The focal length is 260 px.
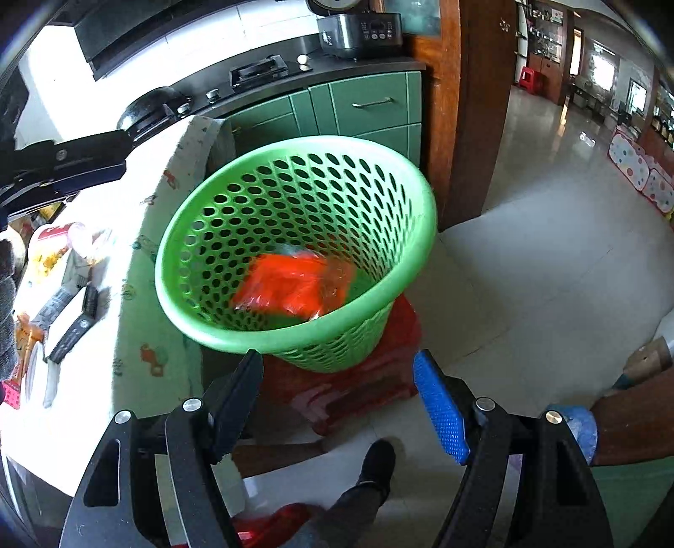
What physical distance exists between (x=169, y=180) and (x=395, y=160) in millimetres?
325

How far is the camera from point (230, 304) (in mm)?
300

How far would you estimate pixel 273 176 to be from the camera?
31.4 centimetres

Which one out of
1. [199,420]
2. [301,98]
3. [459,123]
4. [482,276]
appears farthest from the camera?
[482,276]

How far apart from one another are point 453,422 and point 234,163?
334 millimetres

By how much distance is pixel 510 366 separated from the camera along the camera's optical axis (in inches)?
30.16

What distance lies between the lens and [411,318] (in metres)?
0.404

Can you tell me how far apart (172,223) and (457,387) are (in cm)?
29.2

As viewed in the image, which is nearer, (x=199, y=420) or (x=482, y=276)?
(x=199, y=420)

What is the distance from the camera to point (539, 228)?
1.053 metres

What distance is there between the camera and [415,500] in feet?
1.958

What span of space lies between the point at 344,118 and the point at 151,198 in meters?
0.647

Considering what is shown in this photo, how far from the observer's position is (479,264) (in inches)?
39.41

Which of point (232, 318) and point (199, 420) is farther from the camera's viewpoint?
point (232, 318)

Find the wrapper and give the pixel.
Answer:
(291,286)

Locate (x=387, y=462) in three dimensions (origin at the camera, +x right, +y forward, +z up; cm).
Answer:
(15.6, 64.3, -53.0)

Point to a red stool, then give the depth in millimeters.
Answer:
[371,379], 442 millimeters

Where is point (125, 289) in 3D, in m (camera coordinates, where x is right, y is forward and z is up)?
(-0.198, 0.185, -0.002)

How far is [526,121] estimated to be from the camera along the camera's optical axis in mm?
1753
